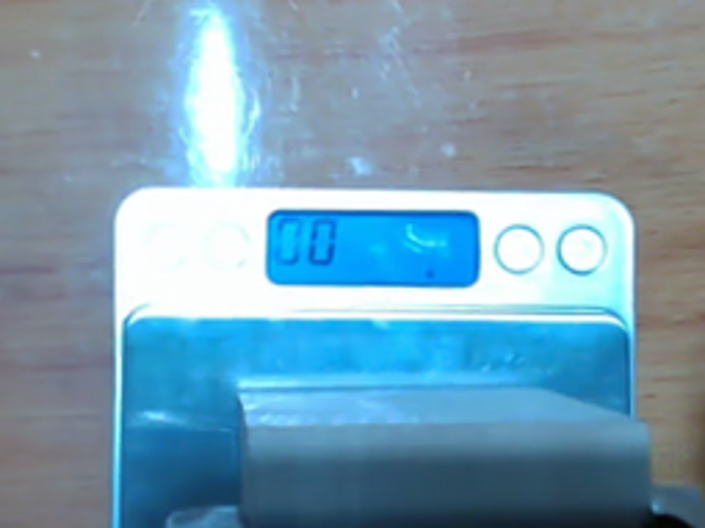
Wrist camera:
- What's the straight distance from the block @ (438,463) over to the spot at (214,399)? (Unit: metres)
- Looks like 0.089 m.
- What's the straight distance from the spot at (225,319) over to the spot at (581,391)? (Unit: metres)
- Looks like 0.073 m.
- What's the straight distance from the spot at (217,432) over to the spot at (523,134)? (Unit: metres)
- Looks like 0.091 m.
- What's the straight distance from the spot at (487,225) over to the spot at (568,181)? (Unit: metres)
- Looks like 0.023 m.
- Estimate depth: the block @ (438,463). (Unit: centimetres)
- Roughly 17.0 cm.
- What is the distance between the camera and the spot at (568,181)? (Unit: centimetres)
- The spot at (568,181) sits about 27.2 cm away.
